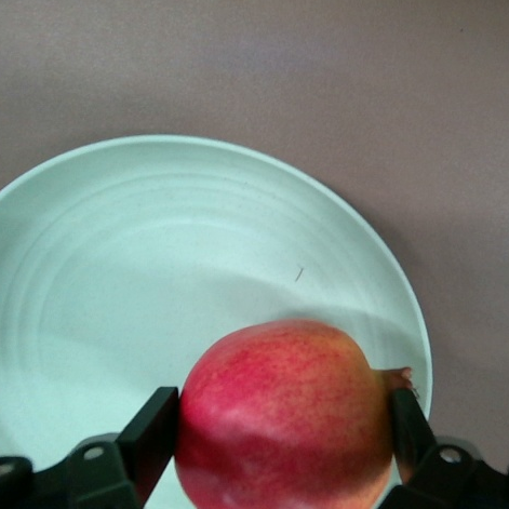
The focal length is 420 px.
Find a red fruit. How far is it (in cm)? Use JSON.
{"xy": [285, 414], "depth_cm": 11.9}
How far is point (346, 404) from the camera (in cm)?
12.5
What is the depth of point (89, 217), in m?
0.189
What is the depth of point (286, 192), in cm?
18.2
